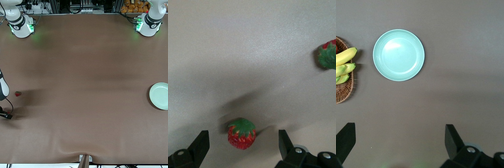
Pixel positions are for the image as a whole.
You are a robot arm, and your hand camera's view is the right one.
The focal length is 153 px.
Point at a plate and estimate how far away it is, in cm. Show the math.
Position in the image: (398, 55)
Edges: (373, 55), (424, 55)
Span in the image = 424 - 373 = 51 px
Actual span ~ 19.9 cm
Distance from the camera = focal length * actual span / span in the image = 153 * 19.9 / 51 = 59.7 cm
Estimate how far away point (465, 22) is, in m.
0.585
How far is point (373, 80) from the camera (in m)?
0.630
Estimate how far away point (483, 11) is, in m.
0.577
